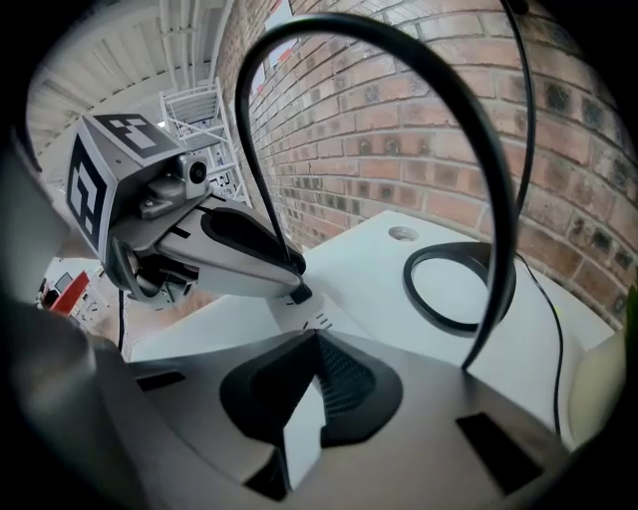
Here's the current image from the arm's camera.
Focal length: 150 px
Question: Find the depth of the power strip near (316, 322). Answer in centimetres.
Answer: 12.3 centimetres

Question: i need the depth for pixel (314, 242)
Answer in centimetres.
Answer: 78.5 centimetres

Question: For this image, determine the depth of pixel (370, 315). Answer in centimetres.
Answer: 15.0 centimetres

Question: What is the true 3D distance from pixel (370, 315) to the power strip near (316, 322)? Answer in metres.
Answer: 0.064 metres

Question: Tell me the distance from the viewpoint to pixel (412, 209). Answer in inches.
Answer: 12.2 inches

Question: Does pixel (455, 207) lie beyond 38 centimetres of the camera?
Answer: no

